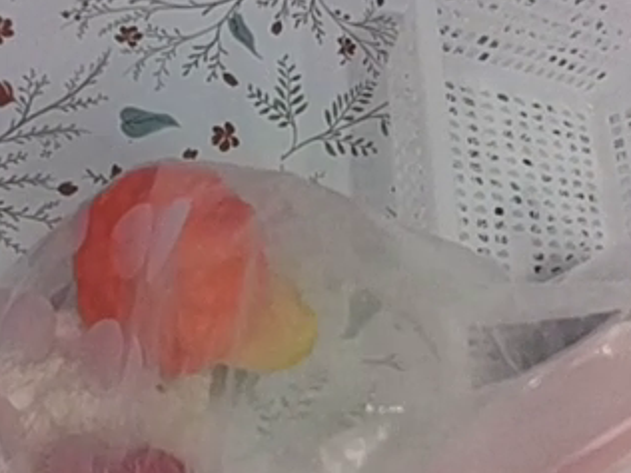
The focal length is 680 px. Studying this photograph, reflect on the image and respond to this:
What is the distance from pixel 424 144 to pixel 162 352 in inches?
5.87

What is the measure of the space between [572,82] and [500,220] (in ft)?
0.44

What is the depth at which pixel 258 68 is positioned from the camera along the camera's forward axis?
39.6 cm

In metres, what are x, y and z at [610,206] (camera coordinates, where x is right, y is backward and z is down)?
(0.225, -0.487, -0.024)

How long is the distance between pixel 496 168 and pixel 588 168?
9.4 cm

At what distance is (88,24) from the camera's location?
0.36 metres

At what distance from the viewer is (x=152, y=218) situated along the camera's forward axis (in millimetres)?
238

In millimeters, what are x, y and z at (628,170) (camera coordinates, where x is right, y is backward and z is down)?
(241, -488, -53)

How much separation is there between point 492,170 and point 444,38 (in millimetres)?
94

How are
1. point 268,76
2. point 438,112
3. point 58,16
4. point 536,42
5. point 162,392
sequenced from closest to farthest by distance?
point 162,392
point 438,112
point 58,16
point 268,76
point 536,42

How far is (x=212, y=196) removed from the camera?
0.806ft

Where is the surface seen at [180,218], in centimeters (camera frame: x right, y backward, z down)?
(-4.8, -23.8, -0.6)

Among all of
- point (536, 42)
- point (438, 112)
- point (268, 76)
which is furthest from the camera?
point (536, 42)

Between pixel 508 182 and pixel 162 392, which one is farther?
pixel 508 182

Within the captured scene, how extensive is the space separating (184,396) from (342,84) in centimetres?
24.1

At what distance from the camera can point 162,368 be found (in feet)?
0.79

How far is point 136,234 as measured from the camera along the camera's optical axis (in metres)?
0.24

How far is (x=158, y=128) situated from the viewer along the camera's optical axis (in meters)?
0.36

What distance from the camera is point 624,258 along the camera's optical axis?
447mm

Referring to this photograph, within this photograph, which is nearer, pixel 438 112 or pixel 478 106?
pixel 438 112

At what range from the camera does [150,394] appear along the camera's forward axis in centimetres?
24.1

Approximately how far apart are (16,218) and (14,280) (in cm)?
3.4
